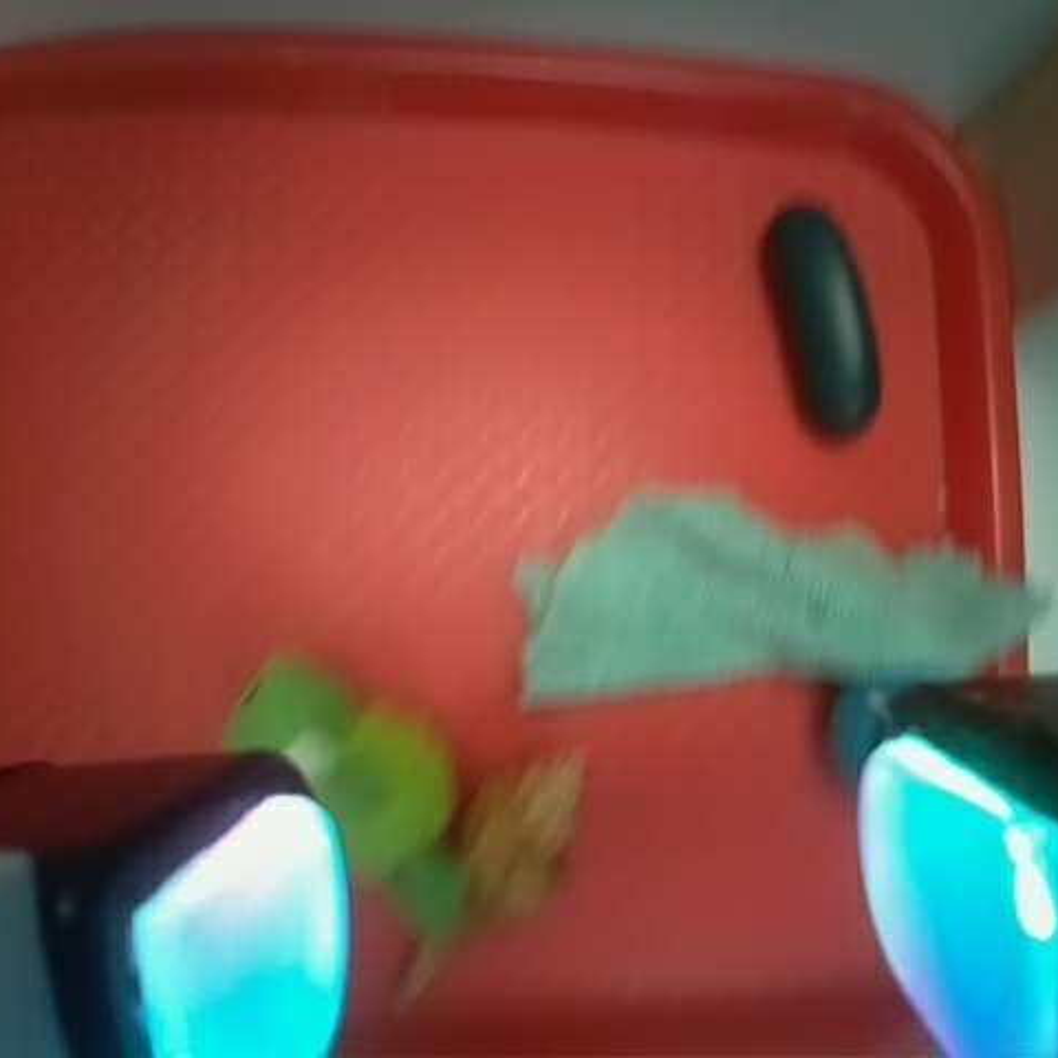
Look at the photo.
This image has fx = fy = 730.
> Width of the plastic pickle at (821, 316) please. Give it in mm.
approx. 27 mm
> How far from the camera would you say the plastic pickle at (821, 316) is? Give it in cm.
approx. 21.9 cm
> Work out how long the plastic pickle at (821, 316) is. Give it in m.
approx. 0.072 m
